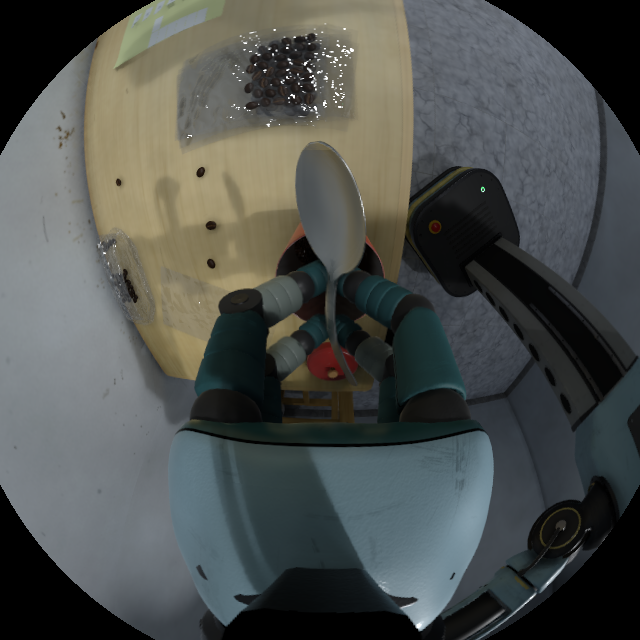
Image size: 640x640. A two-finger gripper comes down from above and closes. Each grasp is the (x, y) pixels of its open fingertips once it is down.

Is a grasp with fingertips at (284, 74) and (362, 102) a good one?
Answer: No

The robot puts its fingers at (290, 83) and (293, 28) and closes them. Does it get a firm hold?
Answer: No

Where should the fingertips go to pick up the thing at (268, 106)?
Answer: [[240, 84], [328, 76]]

